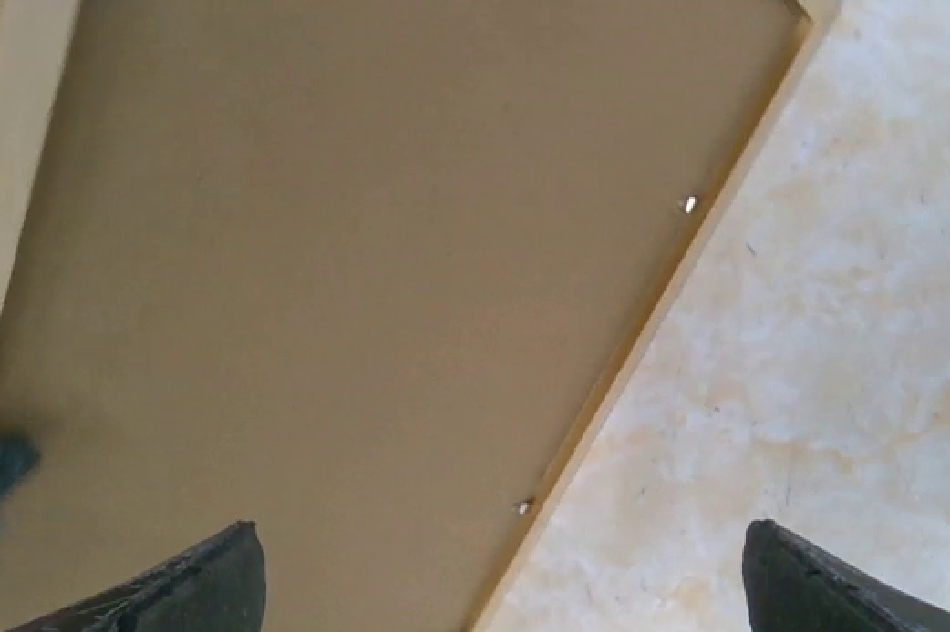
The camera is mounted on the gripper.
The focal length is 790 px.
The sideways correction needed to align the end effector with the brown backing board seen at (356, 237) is 5.5 centimetres left.
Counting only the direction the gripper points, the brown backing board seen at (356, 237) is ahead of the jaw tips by 14.7 centimetres.
